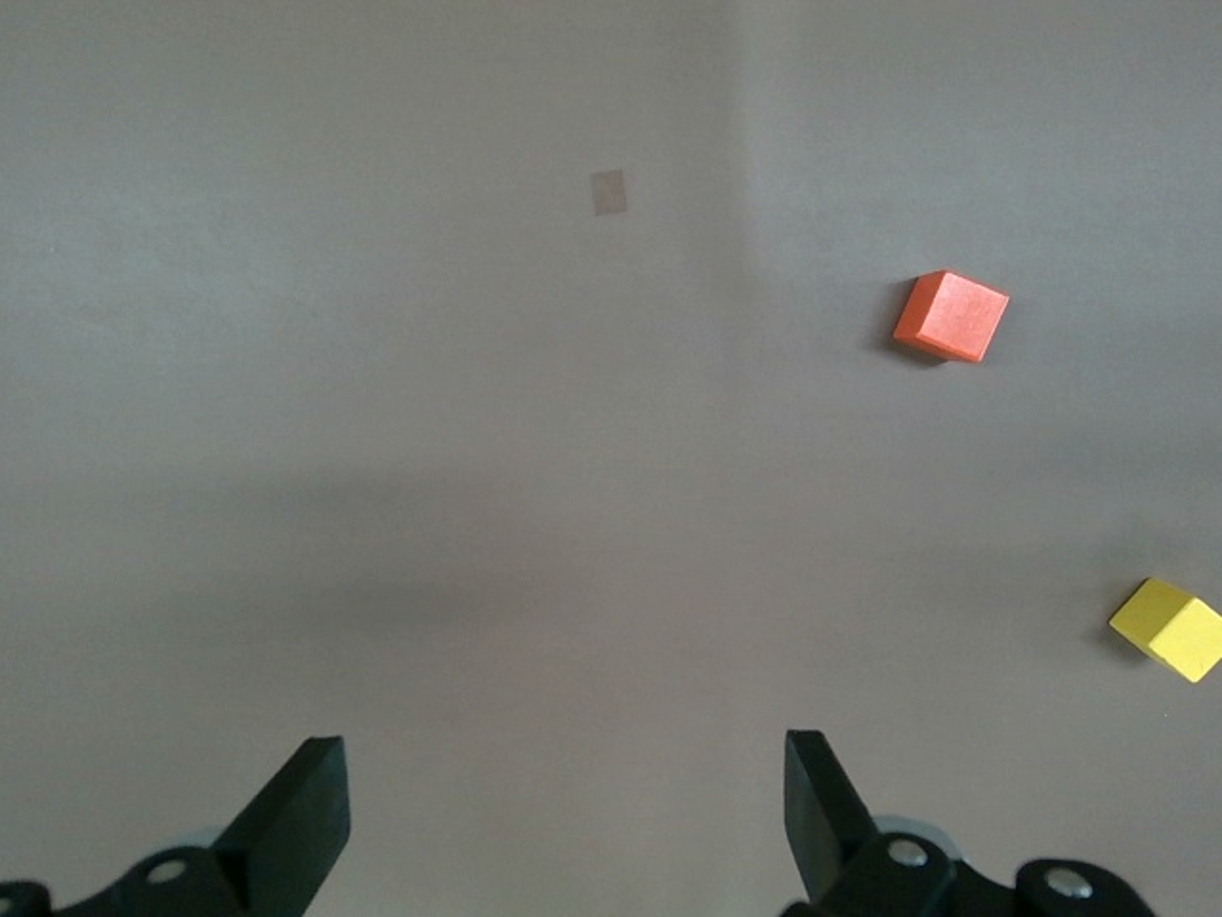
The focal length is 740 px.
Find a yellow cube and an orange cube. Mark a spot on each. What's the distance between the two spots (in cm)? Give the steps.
Yellow cube: pixel (1165, 619), depth ≈ 53.9 cm
Orange cube: pixel (951, 314), depth ≈ 49.6 cm
Difference across the image ≈ 27.9 cm
Depth difference = 53.9 - 49.6 = 4.3 cm
Distance = √(difference across the image² + depth difference²) = √(27.9² + 4.3²) = 28.2 cm
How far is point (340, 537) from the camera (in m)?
0.574
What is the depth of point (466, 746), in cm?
60.3
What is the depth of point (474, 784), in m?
0.608
